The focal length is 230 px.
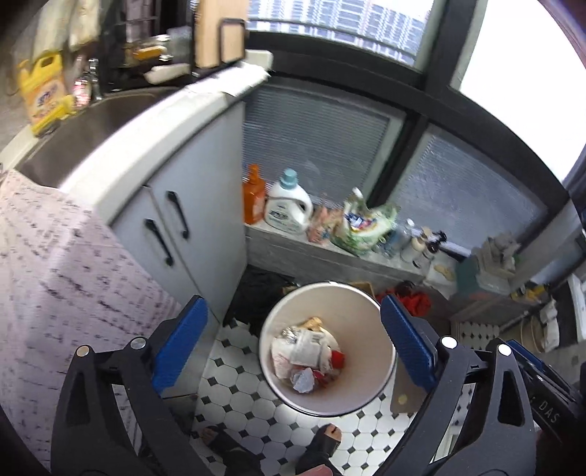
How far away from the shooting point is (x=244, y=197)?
0.75 m

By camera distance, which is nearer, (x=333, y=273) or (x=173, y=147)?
(x=173, y=147)

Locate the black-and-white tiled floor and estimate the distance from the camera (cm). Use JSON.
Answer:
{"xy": [249, 399], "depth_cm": 77.6}

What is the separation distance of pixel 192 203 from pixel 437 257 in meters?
1.00

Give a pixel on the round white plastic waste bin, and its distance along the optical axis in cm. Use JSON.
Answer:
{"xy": [361, 335], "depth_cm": 43.8}

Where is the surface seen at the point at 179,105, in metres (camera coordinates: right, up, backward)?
(-0.189, 0.216, -0.296)

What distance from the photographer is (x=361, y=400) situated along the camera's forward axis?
0.958ft

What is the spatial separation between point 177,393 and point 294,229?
28.35 inches

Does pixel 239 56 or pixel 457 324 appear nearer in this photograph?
pixel 239 56

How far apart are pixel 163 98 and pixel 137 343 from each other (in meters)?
0.42

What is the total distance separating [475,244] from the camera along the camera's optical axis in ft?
2.62

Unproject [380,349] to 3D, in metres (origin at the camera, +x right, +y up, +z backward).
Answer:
(0.168, -0.220, -0.368)

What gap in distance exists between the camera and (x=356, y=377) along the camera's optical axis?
0.41 m

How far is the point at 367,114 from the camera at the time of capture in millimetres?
556

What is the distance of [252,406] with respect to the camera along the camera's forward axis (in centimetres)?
75.9

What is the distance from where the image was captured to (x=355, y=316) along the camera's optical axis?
0.43m

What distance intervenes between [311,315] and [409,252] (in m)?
0.54

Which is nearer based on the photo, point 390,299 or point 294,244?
point 390,299

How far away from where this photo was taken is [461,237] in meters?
0.80
